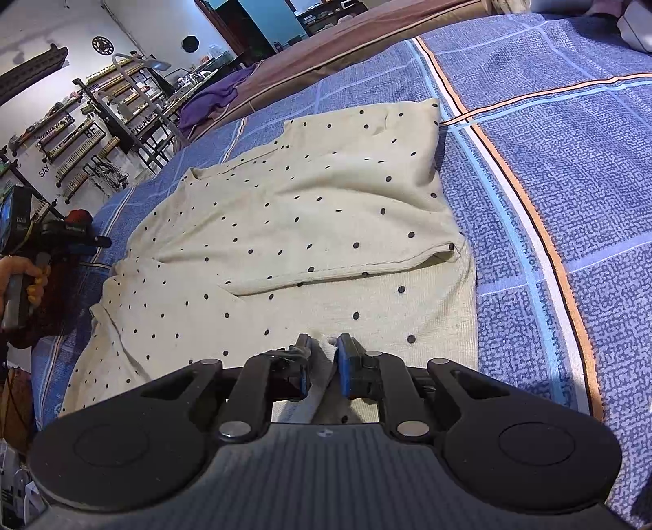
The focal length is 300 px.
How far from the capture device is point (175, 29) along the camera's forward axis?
3.371m

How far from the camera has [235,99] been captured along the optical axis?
83.0 cm

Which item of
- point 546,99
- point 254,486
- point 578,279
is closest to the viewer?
point 254,486

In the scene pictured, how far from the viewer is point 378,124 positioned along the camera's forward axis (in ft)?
0.814

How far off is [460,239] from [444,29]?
37.9 centimetres

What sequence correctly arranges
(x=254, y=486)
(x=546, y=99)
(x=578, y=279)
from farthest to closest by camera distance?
1. (x=546, y=99)
2. (x=578, y=279)
3. (x=254, y=486)

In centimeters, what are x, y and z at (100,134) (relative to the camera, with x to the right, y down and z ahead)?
(-281.1, -165.2, 273.5)

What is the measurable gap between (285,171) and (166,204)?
0.214m

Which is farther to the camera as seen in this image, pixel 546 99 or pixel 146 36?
pixel 146 36

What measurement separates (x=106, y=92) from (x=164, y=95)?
3.430ft

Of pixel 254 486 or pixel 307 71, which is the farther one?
pixel 307 71

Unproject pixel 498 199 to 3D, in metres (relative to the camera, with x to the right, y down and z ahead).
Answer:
(0.105, -0.041, 0.162)

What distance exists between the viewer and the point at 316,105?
362mm

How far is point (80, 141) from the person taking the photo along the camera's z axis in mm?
2447

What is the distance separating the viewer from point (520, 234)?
14.1 cm

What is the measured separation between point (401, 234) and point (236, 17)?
214.03 inches

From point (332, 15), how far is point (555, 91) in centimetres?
473.3

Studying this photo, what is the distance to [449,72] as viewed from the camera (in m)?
0.260

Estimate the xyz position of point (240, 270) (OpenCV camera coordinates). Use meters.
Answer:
(-0.068, 0.003, 0.234)

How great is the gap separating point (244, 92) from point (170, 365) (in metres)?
0.899

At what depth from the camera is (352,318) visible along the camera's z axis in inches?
6.35

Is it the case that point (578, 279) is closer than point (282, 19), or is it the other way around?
point (578, 279)

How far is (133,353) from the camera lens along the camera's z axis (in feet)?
0.738
